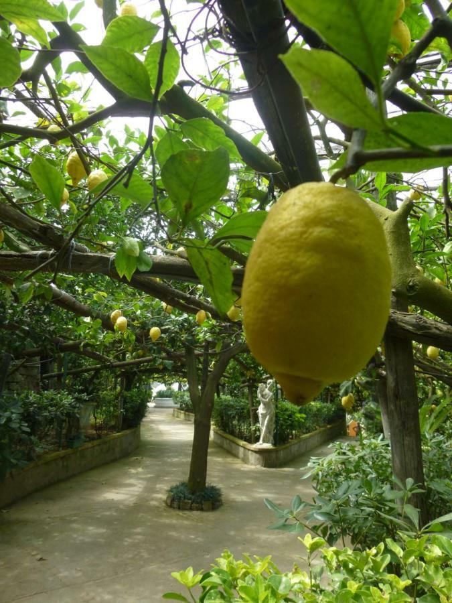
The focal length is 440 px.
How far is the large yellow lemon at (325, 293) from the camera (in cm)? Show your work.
Edge pixels: (305, 183), (305, 403)
Actual span ≈ 17.3 cm
Apparent span = 403 - 183 = 220 px
Distance = focal length × actual span / apparent span = 440 × 17.3 / 220 = 34.6 cm
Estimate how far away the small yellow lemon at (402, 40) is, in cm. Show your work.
Edge pixels: (398, 19), (404, 56)
Actual span ≈ 7.3 cm
Apparent span = √((404 - 398)² + (56 - 19)²) = 37 px
Distance = focal length × actual span / apparent span = 440 × 7.3 / 37 = 86.8 cm
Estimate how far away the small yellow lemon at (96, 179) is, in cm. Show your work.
Edge pixels: (87, 187), (107, 174)
Actual span ≈ 7.7 cm
Apparent span = √((107 - 87)² + (187 - 174)²) = 24 px
Distance = focal length × actual span / apparent span = 440 × 7.7 / 24 = 141.2 cm
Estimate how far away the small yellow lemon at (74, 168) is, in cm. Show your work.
Edge pixels: (68, 156), (80, 181)
Actual span ≈ 9.6 cm
Apparent span = √((80 - 68)² + (181 - 156)²) = 28 px
Distance = focal length × actual span / apparent span = 440 × 9.6 / 28 = 150.9 cm
